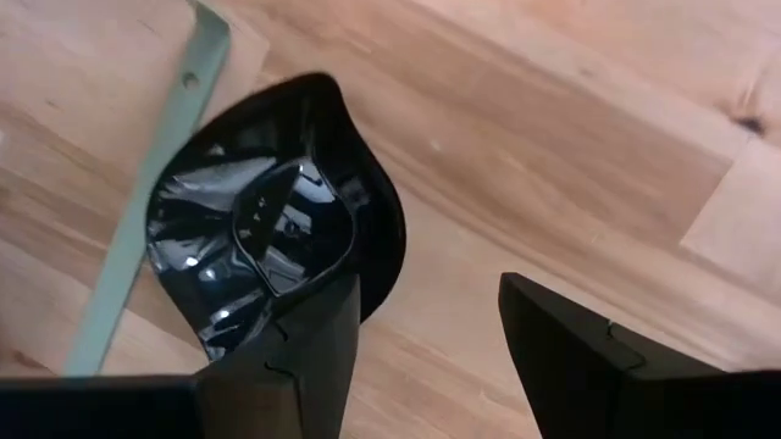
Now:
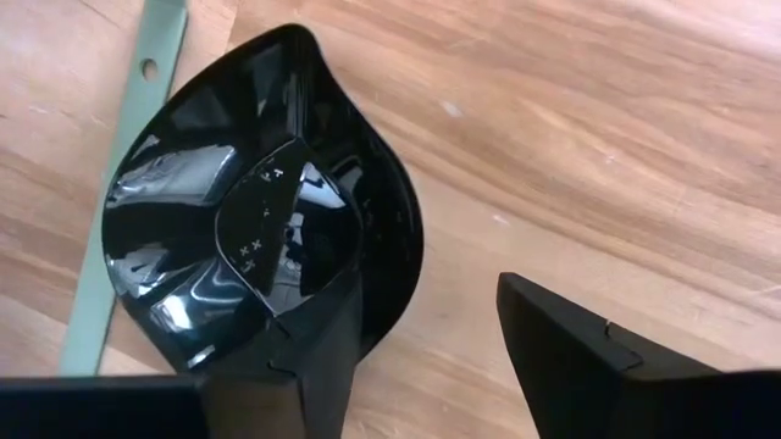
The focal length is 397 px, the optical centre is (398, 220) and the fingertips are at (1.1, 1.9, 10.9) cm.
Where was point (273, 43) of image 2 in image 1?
[304, 84]
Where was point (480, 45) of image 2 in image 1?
[463, 98]
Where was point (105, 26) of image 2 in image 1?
[155, 39]
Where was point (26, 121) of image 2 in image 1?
[75, 110]
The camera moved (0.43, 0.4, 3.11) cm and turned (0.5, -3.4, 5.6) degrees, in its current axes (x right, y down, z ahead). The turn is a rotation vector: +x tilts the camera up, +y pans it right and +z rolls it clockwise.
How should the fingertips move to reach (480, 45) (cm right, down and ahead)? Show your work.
In image 1: (463, 98)
Lens distortion: small
With the camera's turn undone = (463, 98) rotated by (-0.5, 3.4, -5.6) degrees = (475, 94)
Disparity in y = 94 - 45 = 49 px
Pixels from centre = 94 - 220 = -126 px
Depth = (focal length · move down - pixels from centre · move ahead) / disparity = (397 · 0.4 - (-126) · 3.11) / 49 = (158.8 - (-391.86)) / 49 = 550.66 / 49 = 11.2 cm
Right of the camera = (x - centre x) · depth / focal length = (480 - 398) · 11.2 / 397 = 2.3 cm
Down from the camera = (y - centre y) · depth / focal length = (45 - 220) · 11.2 / 397 = -4.9 cm
From the fingertips = (right, down, depth) - fingertips = (2.3, -4.9, 11.2) - (1.1, 1.9, 10.9) = (1.2, -6.8, 0.3) cm
Is that point where the fingertips would close? no
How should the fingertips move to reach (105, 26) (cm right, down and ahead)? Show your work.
In image 1: (155, 39)
Lens distortion: small
With the camera's turn undone = (155, 39) rotated by (-0.5, 3.4, -5.6) degrees = (172, 72)
Disparity in x = 172 - 105 = 67 px
Pixels from centre = 172 - 398 = -226 px
Depth = (focal length · move right - pixels from centre · move ahead) / disparity = (397 · 0.43 - (-226) · 3.11) / 67 = (170.71 - (-702.86)) / 67 = 873.57 / 67 = 13.0 cm
Right of the camera ≈ -9.8 cm
Down from the camera ≈ -6.5 cm
From the fingertips = (right, down, depth) - fingertips = (-9.8, -6.5, 13.0) - (1.1, 1.9, 10.9) = (-10.9, -8.4, 2.1) cm
Is that point where the fingertips would close? no
